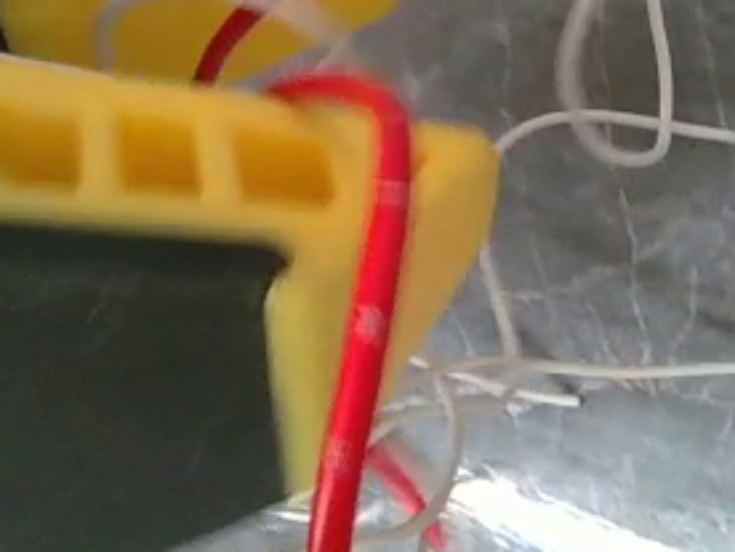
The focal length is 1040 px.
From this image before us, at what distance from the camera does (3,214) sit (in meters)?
0.077

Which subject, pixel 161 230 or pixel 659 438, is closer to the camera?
pixel 161 230

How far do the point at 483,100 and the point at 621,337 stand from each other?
0.161 feet

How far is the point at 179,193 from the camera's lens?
0.090m

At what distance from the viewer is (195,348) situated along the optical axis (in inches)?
3.38

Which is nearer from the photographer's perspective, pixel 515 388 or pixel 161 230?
pixel 161 230

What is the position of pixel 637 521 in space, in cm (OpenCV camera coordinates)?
(4.4, 4.0, 17.4)

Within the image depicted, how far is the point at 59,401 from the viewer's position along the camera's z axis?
8.6 centimetres

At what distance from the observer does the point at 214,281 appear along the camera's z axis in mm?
82

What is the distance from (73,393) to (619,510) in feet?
0.380

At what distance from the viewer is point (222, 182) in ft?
0.289

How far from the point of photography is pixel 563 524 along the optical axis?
182 mm

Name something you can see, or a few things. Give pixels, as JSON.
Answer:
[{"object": "red cable", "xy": [350, 374]}]

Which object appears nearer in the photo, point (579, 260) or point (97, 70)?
point (97, 70)

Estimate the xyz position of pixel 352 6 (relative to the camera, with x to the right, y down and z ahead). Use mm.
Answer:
(-2, -39, 149)

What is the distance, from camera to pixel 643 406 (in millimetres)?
173

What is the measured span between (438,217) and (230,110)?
0.88 inches

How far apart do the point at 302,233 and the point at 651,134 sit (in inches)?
3.91
